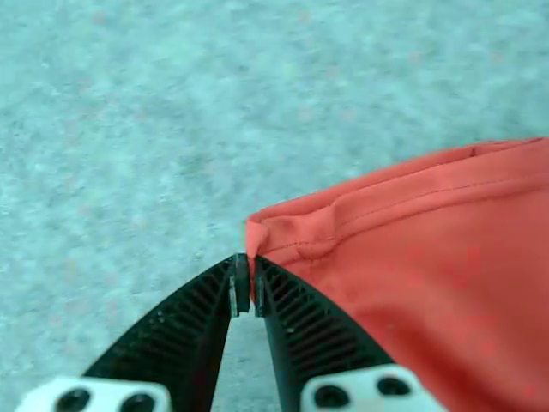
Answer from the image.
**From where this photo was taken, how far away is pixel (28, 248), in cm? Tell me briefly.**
Looking through the camera, pixel (28, 248) is about 20.6 cm away.

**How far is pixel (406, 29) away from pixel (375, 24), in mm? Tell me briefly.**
The distance of pixel (406, 29) from pixel (375, 24) is about 14 mm.

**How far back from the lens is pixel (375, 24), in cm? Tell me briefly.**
The camera sees pixel (375, 24) at a depth of 18.0 cm.

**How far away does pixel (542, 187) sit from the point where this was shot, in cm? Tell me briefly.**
The estimated depth of pixel (542, 187) from the camera is 16.1 cm.

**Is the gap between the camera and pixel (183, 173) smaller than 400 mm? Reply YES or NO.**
YES.

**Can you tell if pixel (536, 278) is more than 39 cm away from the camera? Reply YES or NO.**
NO.

